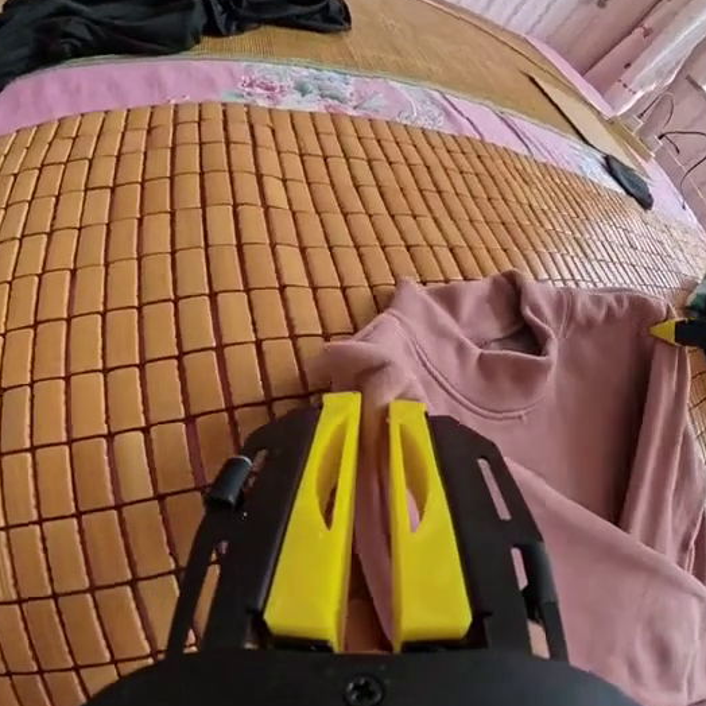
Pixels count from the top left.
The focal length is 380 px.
Operator: Point (410,132) is less than 98 cm from camera, true?
1: No
2: Yes
Robot: 2
Operator: Distance of point (512,156) from the lens?
1: 88.8 cm
2: 159.1 cm
3: 49.6 cm
Robot: 3
Operator: Determine the distance from point (461,170) to point (410,132).
1: 14.0 cm
2: 25.2 cm
3: 7.8 cm
Robot: 3
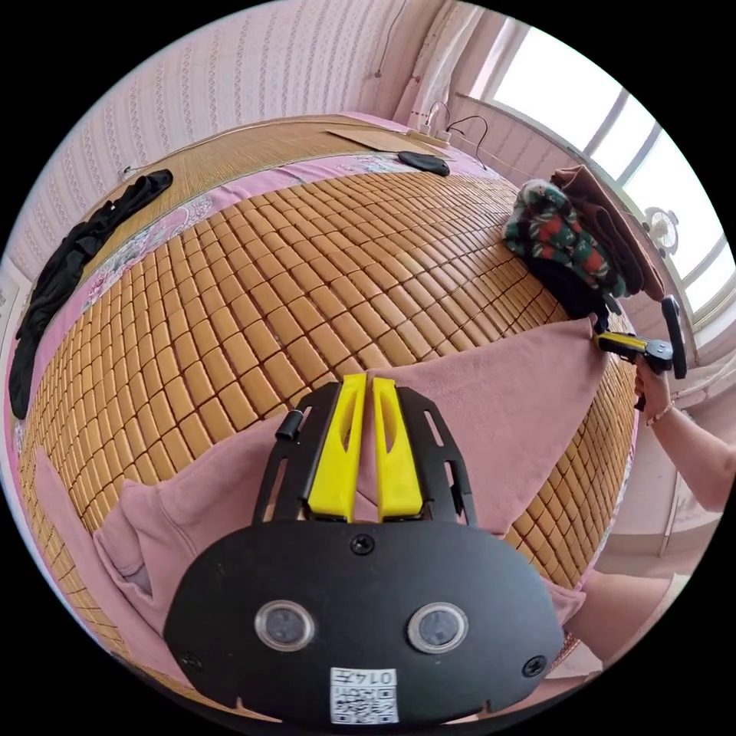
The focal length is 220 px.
Operator: Point (399,251) is less than 12 cm from camera, true?
1: No
2: Yes
Robot: 1
Operator: Distance of point (535,377) from the lens?
1: 66.6 cm
2: 13.3 cm
3: 38.9 cm
4: 22.7 cm
Robot: 4
Operator: Determine the distance from point (461,248) to point (329,303).
1: 23.5 cm
2: 14.0 cm
Robot: 1
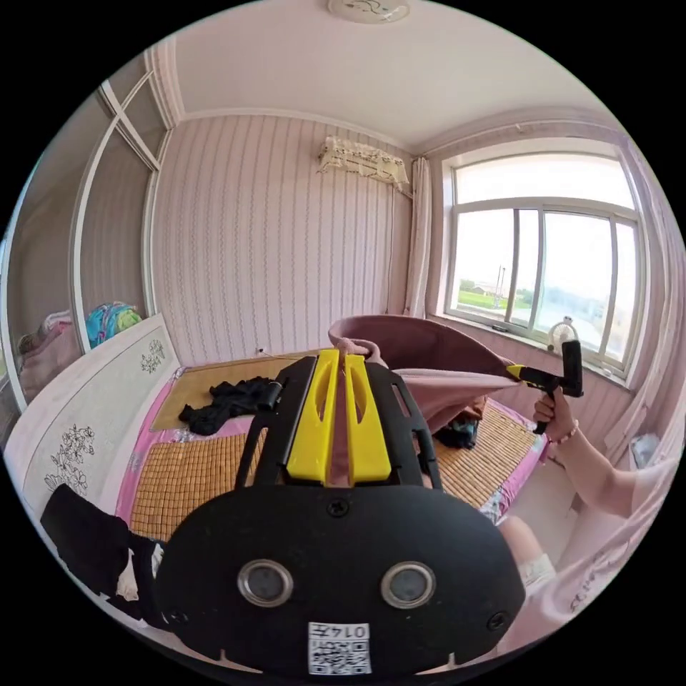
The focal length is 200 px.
Operator: Point (386,285) is less than 500 cm from camera, true?
1: No
2: Yes
Robot: 2
Operator: Distance of point (339,246) from the lens?
1: 196.9 cm
2: 92.8 cm
Robot: 1
Operator: Determine the distance from point (417,266) to point (386,285).
1: 85.0 cm
2: 23.8 cm
3: 45.0 cm
4: 160.7 cm
Robot: 3
